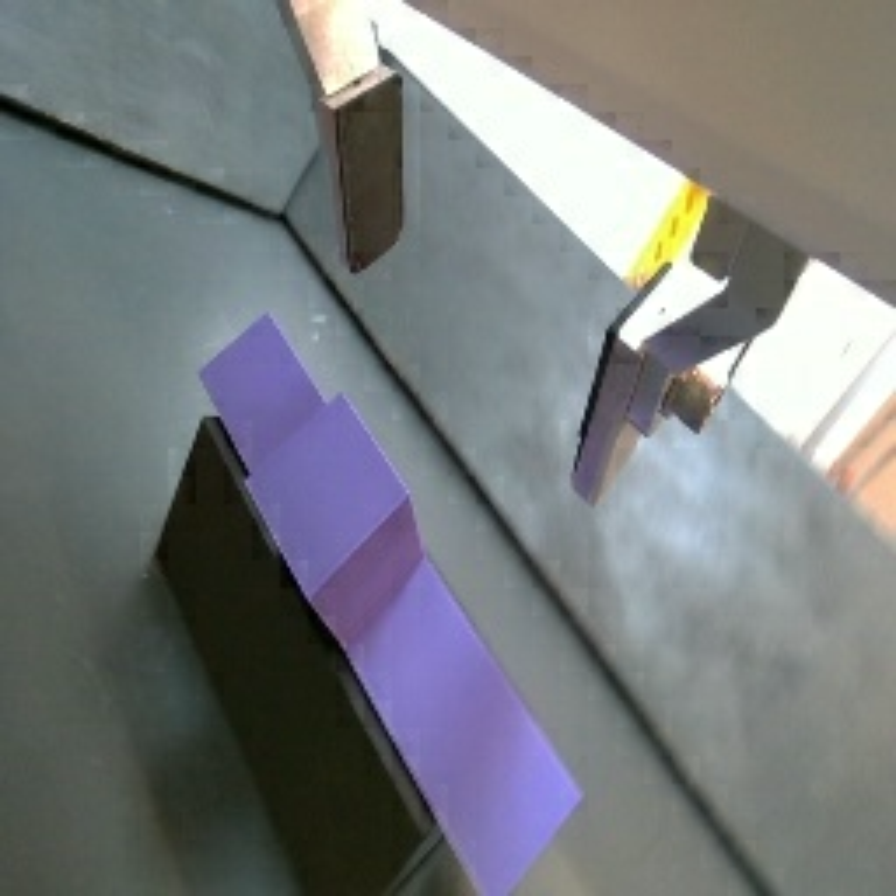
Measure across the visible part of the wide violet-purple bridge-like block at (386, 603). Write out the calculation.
Actual size ≈ 3.2 cm
Edge pixels: (332, 635), (438, 574)
Size in the image = √((438 - 332)² + (635 - 574)²) = 122 px
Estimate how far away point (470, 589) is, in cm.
31.3
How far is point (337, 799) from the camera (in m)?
0.15
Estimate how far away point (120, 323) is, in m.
0.27
